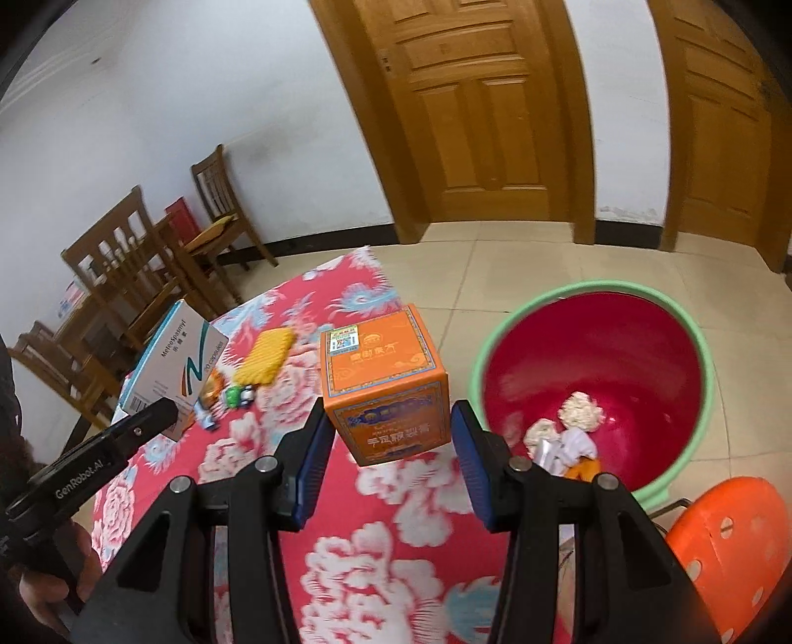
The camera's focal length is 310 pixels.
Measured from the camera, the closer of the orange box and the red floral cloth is the orange box.
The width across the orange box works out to 4 centimeters.
